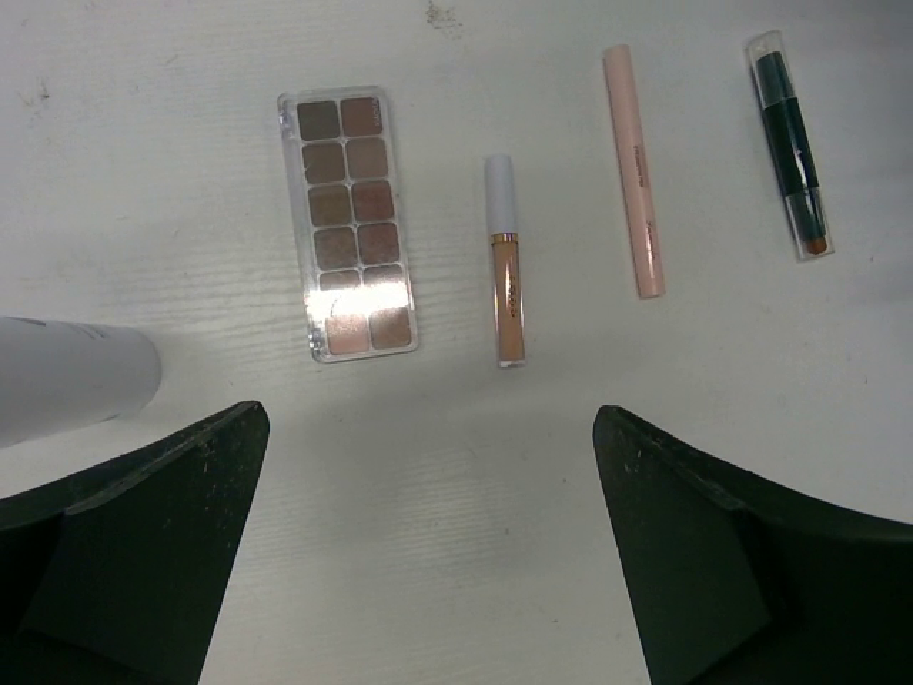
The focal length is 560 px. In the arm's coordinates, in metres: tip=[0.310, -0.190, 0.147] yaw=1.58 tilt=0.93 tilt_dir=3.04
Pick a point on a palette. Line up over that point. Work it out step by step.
Palette: at (337, 141)
Going straight down, the gripper lands at: (399, 395)
Offset right in the image: about -0.032 m
Offset up in the image: about 0.123 m
Image right, in the arm's axes = (cos(yaw), sin(yaw)) = (cos(1.58), sin(1.58)) = (-0.009, 1.000)
Image up, in the arm's axes = (-sin(yaw), cos(yaw)) = (-1.000, -0.009)
Move = offset right * image right + offset up * image up = -0.032 * (-0.009, 1.000) + 0.123 * (-1.000, -0.009) = (-0.123, -0.033) m
New position = tip + move = (0.310, -0.190) + (-0.123, -0.033) = (0.187, -0.223) m
Distance to move = sqrt((-0.123)^2 + (-0.033)^2) = 0.127 m
Lined up already (within 0.02 m)? 0.127 >= 0.02, so no
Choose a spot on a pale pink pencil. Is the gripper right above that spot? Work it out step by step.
Pale pink pencil: at (616, 57)
Going straight down, the gripper lands at: (399, 395)
Offset right in the image: about 0.110 m
Offset up in the image: about 0.176 m
Image right, in the arm's axes = (cos(yaw), sin(yaw)) = (cos(1.58), sin(1.58)) = (-0.009, 1.000)
Image up, in the arm's axes = (-sin(yaw), cos(yaw)) = (-1.000, -0.009)
Move = offset right * image right + offset up * image up = 0.110 * (-0.009, 1.000) + 0.176 * (-1.000, -0.009) = (-0.177, 0.108) m
New position = tip + move = (0.310, -0.190) + (-0.177, 0.108) = (0.133, -0.082) m
Distance to move = sqrt((-0.177)^2 + 0.108^2) = 0.207 m
Lined up (within 0.02 m)? 0.207 >= 0.02, so no
